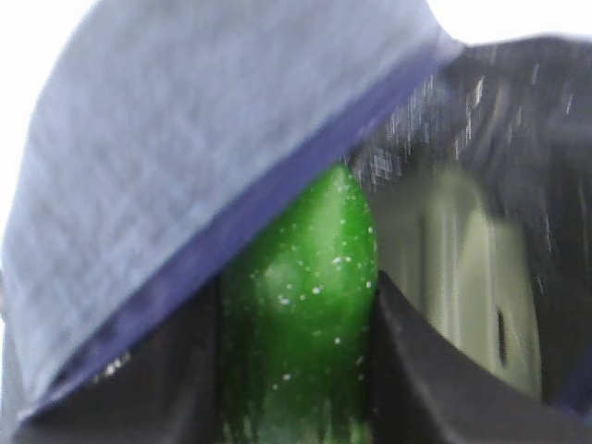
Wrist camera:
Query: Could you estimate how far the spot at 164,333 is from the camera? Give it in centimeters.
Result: 8.7
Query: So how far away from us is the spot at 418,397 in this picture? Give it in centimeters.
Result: 7.0
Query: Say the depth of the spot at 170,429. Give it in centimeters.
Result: 6.4
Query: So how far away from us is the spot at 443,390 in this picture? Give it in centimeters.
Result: 6.8
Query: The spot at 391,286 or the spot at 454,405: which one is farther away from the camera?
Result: spot at 391,286
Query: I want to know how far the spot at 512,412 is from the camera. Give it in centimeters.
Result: 6.2
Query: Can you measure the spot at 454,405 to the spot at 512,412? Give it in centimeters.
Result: 0.8
